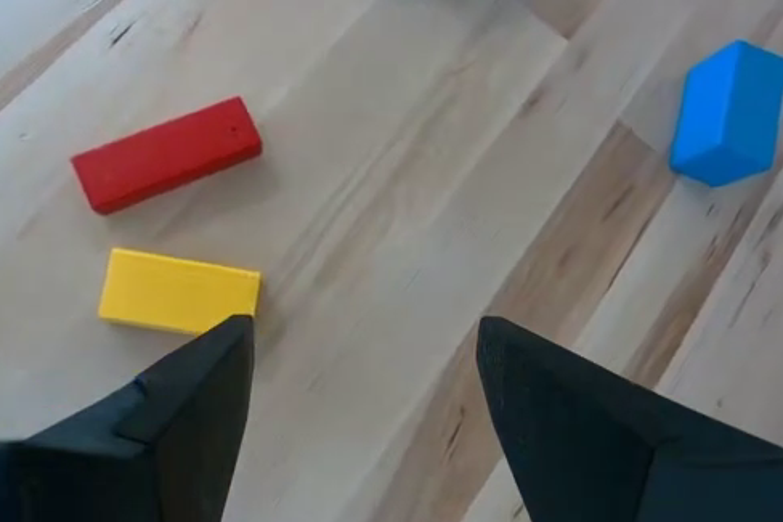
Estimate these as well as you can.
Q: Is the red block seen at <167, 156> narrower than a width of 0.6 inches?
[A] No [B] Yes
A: [A]
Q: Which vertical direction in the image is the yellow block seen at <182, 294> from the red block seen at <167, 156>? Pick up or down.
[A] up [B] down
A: [B]
